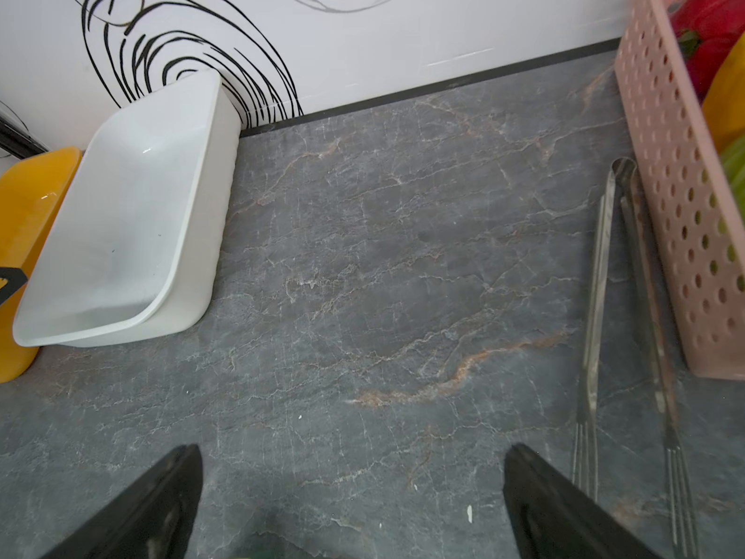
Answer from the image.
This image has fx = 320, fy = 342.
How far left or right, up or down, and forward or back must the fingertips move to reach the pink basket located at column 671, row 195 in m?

0.206 m to the right; 0.043 m up; 0.144 m forward

